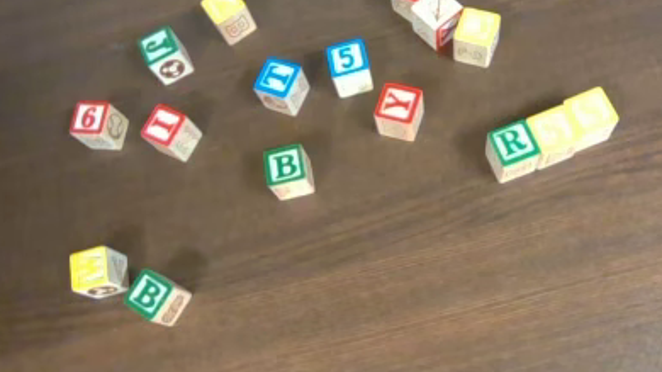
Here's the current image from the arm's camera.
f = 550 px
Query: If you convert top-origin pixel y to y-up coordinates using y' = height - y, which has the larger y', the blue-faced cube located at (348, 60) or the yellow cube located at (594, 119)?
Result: the blue-faced cube
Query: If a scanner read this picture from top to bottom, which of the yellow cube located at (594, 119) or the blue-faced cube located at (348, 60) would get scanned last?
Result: the yellow cube
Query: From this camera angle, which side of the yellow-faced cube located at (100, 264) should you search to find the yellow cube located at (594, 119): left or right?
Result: right
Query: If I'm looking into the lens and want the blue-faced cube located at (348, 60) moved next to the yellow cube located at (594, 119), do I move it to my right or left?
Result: left
